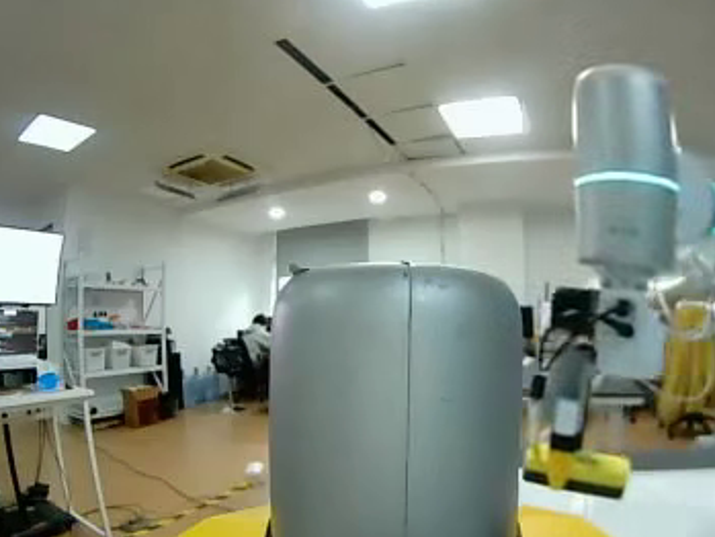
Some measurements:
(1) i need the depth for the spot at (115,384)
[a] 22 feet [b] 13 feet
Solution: [b]
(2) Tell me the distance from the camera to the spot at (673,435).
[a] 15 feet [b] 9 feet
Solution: [b]
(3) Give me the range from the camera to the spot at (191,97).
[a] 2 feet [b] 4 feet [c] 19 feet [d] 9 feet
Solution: [d]
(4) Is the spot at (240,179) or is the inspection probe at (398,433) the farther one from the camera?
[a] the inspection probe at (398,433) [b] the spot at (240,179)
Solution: [b]
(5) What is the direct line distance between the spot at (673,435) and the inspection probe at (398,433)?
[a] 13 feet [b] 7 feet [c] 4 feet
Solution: [a]
